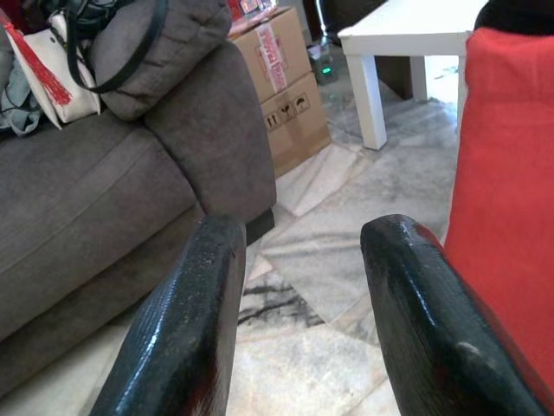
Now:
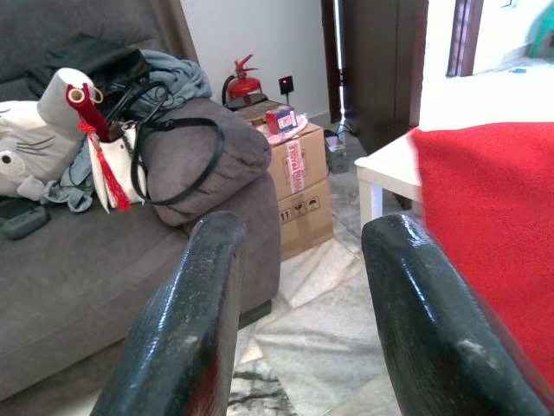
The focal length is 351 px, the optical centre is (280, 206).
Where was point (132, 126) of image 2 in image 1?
[61, 13]
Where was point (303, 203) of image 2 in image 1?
[290, 103]
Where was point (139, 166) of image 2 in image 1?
[80, 62]
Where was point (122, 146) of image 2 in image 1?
[53, 40]
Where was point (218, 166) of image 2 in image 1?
[165, 28]
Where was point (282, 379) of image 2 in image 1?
[297, 285]
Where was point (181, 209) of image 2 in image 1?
[133, 91]
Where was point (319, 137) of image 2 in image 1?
[293, 18]
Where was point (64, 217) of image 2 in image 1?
[10, 143]
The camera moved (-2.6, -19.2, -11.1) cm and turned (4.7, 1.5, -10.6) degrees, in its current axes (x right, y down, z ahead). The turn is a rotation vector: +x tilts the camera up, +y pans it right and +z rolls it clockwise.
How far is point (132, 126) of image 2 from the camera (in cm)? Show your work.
Match in image 1: (61, 13)
Lens distortion: small
With the camera's turn undone = (61, 13) rotated by (-4.7, -1.5, 10.6) degrees = (94, 10)
Shift in y = 10 - 126 = -116 px
Pixels from centre = 10 - 206 = -196 px
Depth = (focal length × move down - pixels from centre × move ahead) / shift = (351 × (-19.2) - (-196) × (-11.1)) / (-116) = (-6739.2 - 2175.6) / (-116) = -8914.8 / (-116) = 76.9 cm
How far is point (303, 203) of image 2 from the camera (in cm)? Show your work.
Match in image 1: (290, 103)
Lens distortion: small
With the camera's turn undone = (290, 103) rotated by (-4.7, -1.5, 10.6) degrees = (297, 136)
Shift in y = 136 - 203 = -67 px
Pixels from centre = 136 - 206 = -70 px
Depth = (focal length × move down - pixels from centre × move ahead) / shift = (351 × (-19.2) - (-70) × (-11.1)) / (-67) = (-6739.2 - 777) / (-67) = -7516.2 / (-67) = 112.2 cm
